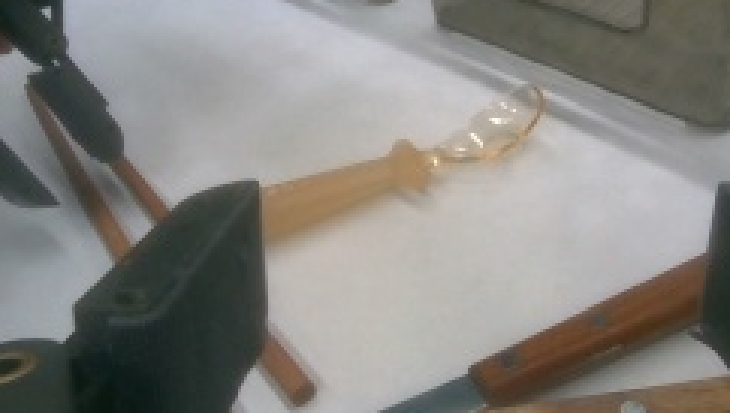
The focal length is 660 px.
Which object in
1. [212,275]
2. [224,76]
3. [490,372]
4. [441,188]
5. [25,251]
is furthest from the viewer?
[224,76]

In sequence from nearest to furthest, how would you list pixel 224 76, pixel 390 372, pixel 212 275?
pixel 212 275 < pixel 390 372 < pixel 224 76

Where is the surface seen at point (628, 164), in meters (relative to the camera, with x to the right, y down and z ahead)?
(0.095, -0.015, 0.227)

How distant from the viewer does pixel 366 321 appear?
207 mm

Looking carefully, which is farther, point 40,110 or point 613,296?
point 40,110

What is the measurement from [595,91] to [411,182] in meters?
0.086

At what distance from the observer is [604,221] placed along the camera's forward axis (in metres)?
0.212

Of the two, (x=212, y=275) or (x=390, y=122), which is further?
(x=390, y=122)

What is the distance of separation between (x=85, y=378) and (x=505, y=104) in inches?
8.67

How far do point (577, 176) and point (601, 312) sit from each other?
69 millimetres

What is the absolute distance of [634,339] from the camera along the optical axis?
0.560 feet

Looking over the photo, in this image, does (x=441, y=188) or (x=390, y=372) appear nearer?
(x=390, y=372)

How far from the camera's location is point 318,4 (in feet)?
1.173

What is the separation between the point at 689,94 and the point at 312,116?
153 mm

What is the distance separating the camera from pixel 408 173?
24.2 cm

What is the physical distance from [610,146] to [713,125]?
3.7 centimetres

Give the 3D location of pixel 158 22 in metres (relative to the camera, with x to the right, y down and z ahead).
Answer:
(-0.116, -0.105, 0.380)

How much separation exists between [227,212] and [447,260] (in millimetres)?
134

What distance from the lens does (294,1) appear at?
364mm

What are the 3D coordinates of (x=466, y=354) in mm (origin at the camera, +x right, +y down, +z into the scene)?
(30, 43, 191)

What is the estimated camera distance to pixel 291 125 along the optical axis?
28.6 centimetres

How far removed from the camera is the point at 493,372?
0.168 m

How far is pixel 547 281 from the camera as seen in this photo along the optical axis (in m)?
0.201
